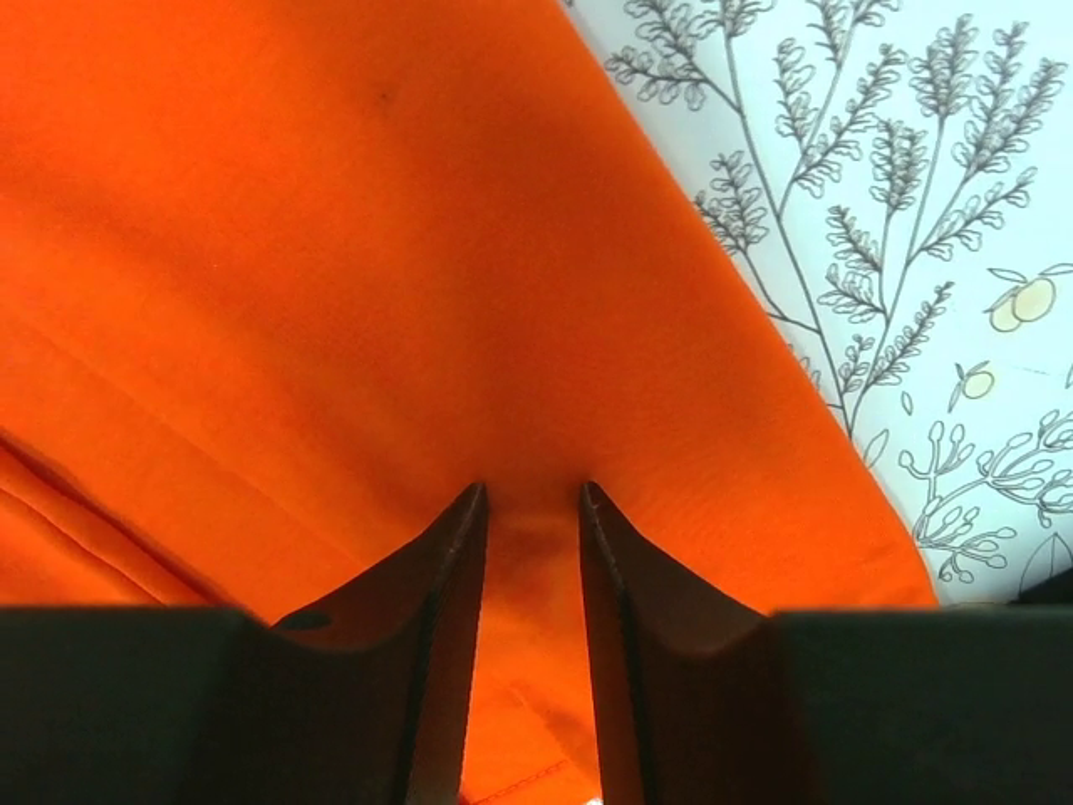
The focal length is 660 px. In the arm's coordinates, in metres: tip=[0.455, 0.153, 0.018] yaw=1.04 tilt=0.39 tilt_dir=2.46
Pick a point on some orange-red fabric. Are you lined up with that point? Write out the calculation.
Orange-red fabric: pixel (347, 259)
Going straight down, the gripper lands at: (530, 486)
Offset right in the image: about -0.035 m
Offset up in the image: about 0.054 m
Image right, in the arm's axes = (cos(yaw), sin(yaw)) = (cos(1.04), sin(1.04)) = (0.506, 0.862)
Image up, in the arm's axes = (-sin(yaw), cos(yaw)) = (-0.862, 0.506)
Move = offset right * image right + offset up * image up = -0.035 * (0.506, 0.862) + 0.054 * (-0.862, 0.506) = (-0.064, -0.003) m
Target = tip + move = (0.455, 0.153) + (-0.064, -0.003) = (0.391, 0.150) m
Length of the move = sqrt((-0.064)^2 + (-0.003)^2) = 0.064 m
Lined up (within 0.02 m)? 0.064 >= 0.02, so no
